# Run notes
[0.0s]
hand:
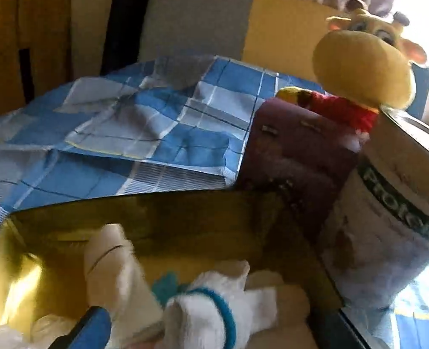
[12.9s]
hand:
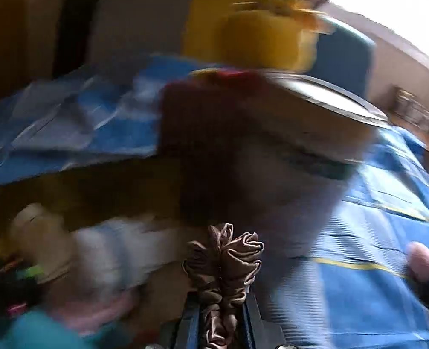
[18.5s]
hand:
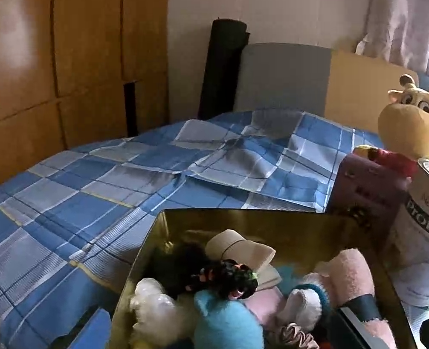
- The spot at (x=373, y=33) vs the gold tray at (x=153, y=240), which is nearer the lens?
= gold tray at (x=153, y=240)
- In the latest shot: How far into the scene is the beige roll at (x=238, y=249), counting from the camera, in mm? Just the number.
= 276
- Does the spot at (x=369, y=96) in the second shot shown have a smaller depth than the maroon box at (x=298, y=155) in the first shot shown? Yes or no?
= no
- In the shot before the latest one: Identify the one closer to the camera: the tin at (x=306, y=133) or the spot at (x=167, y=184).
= tin at (x=306, y=133)
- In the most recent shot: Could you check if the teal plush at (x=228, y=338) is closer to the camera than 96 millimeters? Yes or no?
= no
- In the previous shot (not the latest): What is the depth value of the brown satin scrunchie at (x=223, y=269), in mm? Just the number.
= 109
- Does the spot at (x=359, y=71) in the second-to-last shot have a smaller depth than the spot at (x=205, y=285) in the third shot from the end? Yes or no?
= no
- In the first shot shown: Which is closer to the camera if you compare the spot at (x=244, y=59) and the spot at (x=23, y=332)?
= spot at (x=23, y=332)
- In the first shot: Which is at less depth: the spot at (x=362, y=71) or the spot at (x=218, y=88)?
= spot at (x=362, y=71)
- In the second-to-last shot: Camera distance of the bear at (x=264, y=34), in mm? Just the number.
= 242
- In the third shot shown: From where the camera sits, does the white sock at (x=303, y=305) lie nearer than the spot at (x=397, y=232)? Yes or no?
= yes
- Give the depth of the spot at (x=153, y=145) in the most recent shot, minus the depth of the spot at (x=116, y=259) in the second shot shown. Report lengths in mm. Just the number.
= 606
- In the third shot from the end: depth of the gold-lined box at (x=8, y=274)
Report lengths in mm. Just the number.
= 177
